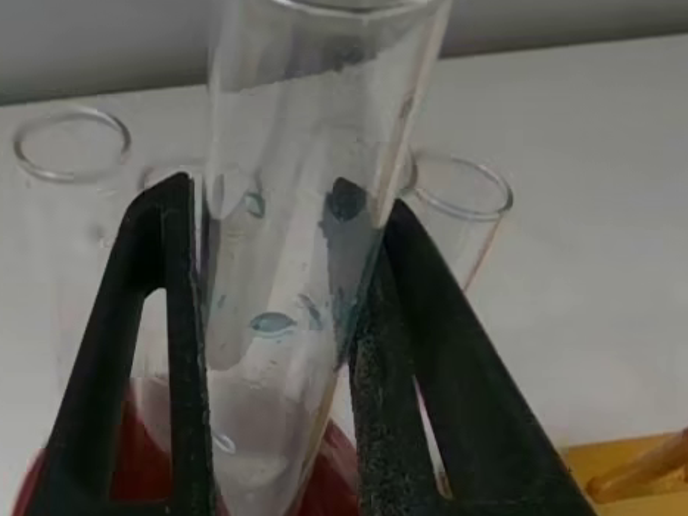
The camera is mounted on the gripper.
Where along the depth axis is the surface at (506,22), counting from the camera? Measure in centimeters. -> 39.4
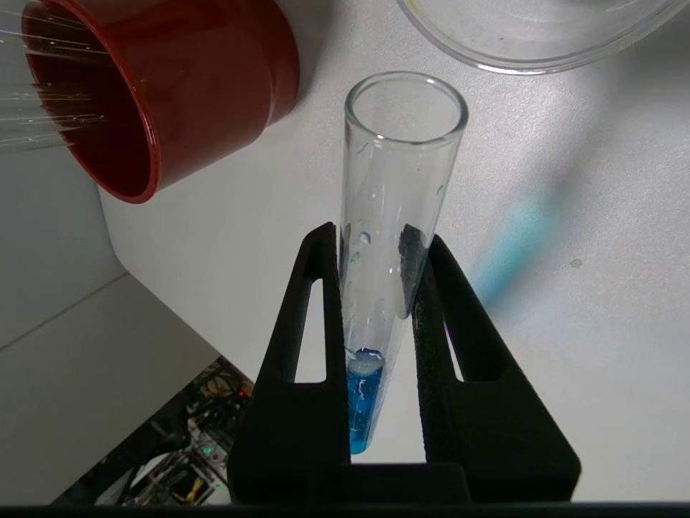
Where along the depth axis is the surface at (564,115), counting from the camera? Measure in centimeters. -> 16.4
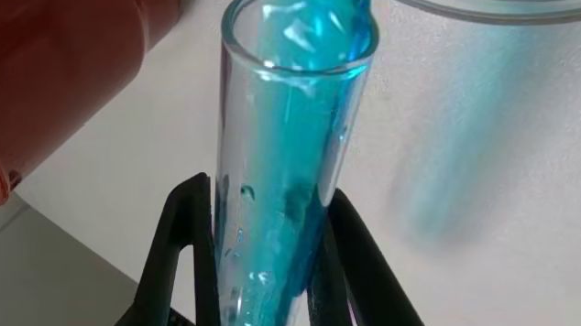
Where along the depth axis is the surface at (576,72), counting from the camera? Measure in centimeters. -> 14.9
